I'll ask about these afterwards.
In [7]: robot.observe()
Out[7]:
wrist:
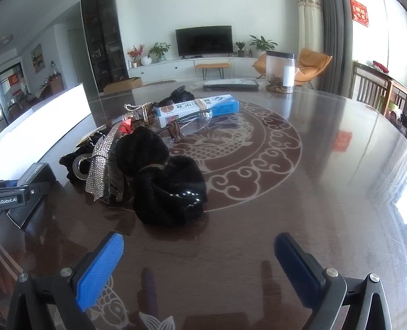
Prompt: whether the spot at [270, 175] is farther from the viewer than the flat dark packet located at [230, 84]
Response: No

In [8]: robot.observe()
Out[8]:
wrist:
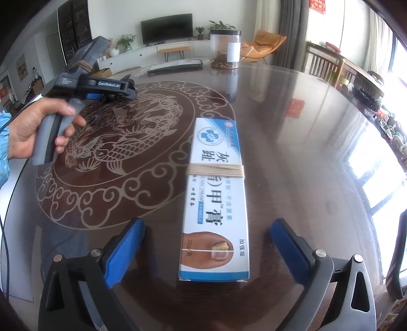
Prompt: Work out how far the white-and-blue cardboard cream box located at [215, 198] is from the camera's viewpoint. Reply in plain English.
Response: Maybe 10.1 centimetres.

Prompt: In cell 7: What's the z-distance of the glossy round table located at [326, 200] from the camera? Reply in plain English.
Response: Its depth is about 15.1 centimetres.

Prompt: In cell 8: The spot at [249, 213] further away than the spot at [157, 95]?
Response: No

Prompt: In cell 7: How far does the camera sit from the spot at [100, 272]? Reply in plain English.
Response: Roughly 6.7 centimetres from the viewpoint.

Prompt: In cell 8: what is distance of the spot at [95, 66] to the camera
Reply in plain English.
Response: Somewhere near 188.1 centimetres.

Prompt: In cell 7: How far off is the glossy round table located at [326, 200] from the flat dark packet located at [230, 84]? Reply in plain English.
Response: Around 41.3 centimetres.

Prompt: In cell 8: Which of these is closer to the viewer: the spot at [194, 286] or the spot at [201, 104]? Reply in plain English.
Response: The closer one is the spot at [194, 286].

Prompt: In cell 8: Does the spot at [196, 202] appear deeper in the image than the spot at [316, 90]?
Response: No

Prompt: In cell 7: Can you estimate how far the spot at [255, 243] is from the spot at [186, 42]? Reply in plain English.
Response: Somewhere around 309.7 centimetres.

